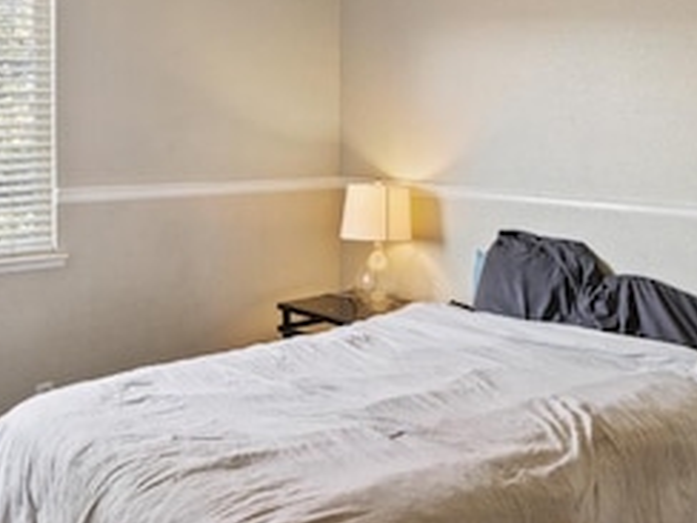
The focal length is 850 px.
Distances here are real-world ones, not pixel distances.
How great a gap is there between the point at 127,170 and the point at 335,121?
3.94ft

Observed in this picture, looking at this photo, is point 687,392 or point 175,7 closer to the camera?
point 687,392

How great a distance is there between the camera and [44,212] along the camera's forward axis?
11.7 ft

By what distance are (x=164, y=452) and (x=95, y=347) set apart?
185cm

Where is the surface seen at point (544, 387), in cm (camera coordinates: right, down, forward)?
(58, 37, 251)

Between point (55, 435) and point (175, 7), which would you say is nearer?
point (55, 435)

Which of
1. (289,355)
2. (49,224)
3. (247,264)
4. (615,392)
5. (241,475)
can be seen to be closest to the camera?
(241,475)

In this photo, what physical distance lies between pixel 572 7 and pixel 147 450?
2.36 m

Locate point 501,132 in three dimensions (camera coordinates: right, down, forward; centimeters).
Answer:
(66, -56, 365)

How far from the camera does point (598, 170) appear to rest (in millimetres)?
3281

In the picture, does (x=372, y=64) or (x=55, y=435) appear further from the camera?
(x=372, y=64)

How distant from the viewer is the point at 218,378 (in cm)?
261

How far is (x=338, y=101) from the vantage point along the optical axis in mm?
4471

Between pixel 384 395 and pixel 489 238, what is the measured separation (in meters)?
1.46

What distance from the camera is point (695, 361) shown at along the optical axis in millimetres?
2624

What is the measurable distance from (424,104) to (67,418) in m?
2.35

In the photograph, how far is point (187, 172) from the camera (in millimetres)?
3958

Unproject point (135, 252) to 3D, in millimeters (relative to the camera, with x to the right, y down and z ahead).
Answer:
(-946, -44, 3831)

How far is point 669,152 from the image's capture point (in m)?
3.04

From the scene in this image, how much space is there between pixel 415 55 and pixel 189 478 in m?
2.66

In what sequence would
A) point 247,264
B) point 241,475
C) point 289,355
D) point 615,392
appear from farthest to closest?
point 247,264, point 289,355, point 615,392, point 241,475

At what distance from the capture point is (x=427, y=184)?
402cm

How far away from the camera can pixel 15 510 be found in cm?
223
